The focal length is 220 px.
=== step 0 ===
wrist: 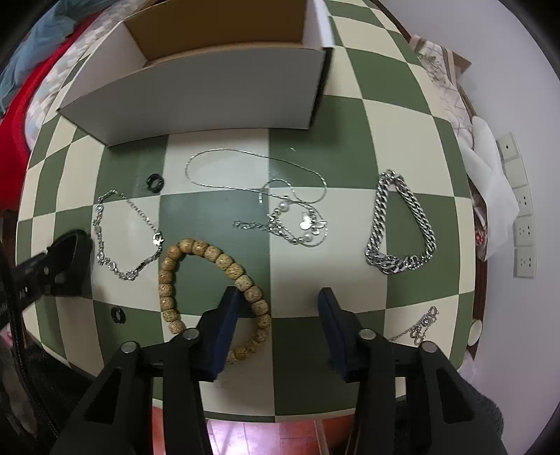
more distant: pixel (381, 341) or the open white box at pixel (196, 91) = open white box at pixel (196, 91)
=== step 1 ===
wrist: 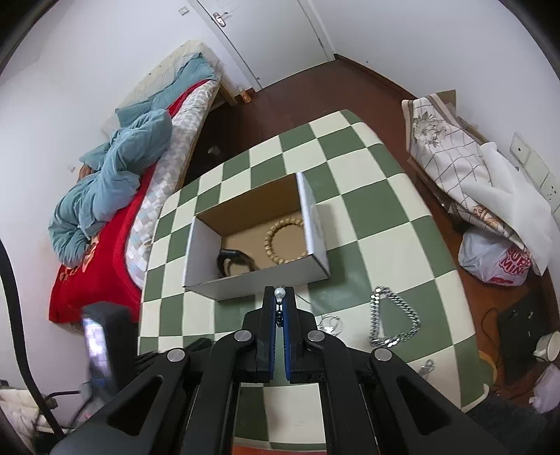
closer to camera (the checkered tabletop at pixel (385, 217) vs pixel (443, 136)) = checkered tabletop at pixel (385, 217)
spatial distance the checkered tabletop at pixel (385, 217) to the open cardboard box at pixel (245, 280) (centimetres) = 20
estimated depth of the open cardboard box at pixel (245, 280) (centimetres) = 25
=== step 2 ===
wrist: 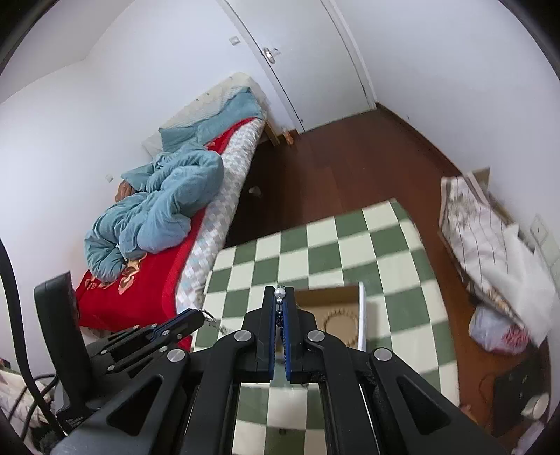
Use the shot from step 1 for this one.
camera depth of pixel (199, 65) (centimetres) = 140
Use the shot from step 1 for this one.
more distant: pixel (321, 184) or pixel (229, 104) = pixel (229, 104)
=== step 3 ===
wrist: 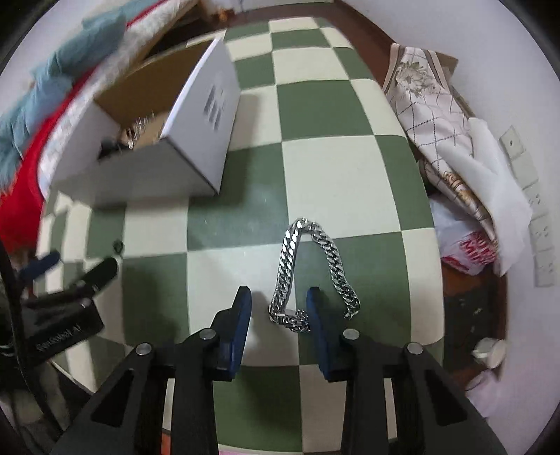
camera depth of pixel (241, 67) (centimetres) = 20
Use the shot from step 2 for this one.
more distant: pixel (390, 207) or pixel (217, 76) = pixel (217, 76)
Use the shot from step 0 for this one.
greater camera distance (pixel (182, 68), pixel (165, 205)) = pixel (165, 205)
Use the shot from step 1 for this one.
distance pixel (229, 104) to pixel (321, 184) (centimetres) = 224
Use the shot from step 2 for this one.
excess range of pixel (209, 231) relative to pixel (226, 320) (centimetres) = 30
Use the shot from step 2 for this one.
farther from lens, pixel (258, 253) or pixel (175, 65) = pixel (175, 65)
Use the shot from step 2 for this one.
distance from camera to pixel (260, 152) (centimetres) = 234
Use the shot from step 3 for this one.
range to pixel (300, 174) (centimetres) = 15
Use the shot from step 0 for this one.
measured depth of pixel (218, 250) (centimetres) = 13
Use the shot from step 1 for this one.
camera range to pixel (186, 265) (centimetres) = 28
